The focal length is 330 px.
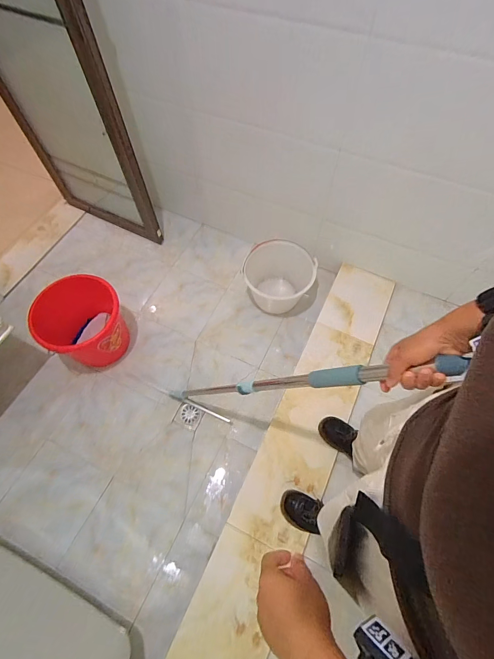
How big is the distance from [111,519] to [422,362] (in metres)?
1.12

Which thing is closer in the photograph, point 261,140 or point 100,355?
point 261,140

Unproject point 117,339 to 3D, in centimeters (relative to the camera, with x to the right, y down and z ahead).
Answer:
(-49.5, 3.7, 125.0)

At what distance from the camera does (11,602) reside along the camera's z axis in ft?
2.89

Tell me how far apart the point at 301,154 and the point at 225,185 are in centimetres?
35.7

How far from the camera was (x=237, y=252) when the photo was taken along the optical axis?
1658mm

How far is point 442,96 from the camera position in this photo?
0.85 metres

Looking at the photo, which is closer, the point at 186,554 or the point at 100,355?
the point at 186,554

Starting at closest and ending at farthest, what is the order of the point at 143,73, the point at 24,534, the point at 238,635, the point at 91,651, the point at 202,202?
the point at 91,651 → the point at 238,635 → the point at 24,534 → the point at 143,73 → the point at 202,202

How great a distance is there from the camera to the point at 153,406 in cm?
125.5

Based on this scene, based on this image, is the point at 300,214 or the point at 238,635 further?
the point at 300,214

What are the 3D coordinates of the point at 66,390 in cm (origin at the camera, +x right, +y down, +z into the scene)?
(-71.0, 23.9, 128.6)

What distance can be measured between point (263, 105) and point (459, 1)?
0.55 meters

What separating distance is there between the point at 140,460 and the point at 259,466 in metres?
0.44

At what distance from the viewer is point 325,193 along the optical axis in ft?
4.03

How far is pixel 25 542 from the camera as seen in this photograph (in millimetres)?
1048

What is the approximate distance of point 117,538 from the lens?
106.4 centimetres

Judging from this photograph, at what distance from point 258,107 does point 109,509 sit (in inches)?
56.71

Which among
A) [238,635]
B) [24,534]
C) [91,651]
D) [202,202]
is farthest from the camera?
[202,202]

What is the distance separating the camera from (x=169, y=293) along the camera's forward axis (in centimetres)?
149.1

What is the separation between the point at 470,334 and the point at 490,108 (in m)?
0.78

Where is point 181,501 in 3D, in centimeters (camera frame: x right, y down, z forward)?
(-22.7, 59.8, 114.0)

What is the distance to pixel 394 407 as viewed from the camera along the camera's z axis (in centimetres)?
60.8
